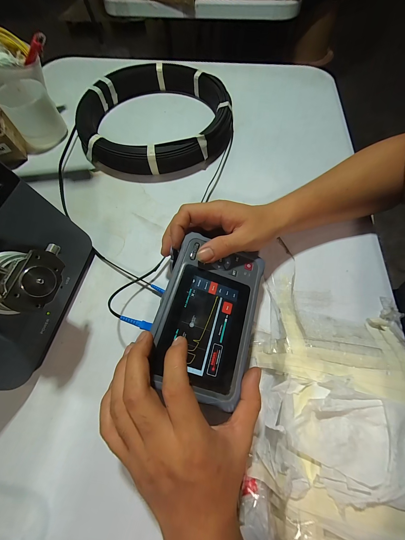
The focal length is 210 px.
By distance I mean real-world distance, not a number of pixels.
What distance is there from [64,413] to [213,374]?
17.5cm

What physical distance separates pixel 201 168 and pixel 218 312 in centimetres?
28.3

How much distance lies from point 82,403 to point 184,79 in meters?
0.607

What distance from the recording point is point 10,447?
222mm

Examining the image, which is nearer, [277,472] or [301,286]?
[277,472]

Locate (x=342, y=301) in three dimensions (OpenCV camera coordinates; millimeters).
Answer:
(185, 41, 283)

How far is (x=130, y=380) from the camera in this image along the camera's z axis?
16.0 centimetres

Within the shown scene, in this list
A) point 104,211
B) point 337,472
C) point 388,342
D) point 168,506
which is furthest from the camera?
point 104,211

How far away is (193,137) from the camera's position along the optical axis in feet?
1.173

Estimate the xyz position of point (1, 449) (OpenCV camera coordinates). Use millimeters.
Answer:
(-208, 187, 222)

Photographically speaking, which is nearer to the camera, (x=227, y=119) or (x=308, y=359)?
(x=308, y=359)

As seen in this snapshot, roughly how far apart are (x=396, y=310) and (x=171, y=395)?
29.3cm

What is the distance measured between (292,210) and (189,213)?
13.4 cm

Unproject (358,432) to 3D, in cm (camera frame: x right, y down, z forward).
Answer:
(14.2, 14.8, 19.5)

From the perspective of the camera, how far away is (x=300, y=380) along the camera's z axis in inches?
8.52

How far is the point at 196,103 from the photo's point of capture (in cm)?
47.0

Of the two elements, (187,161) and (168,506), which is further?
(187,161)

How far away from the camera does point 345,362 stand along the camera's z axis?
224 millimetres

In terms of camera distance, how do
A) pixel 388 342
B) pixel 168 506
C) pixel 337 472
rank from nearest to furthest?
pixel 168 506 → pixel 337 472 → pixel 388 342

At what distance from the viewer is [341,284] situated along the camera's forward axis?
0.966 feet

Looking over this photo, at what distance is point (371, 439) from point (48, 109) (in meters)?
0.647

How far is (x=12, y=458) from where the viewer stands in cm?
21.9

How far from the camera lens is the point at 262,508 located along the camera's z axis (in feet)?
0.650
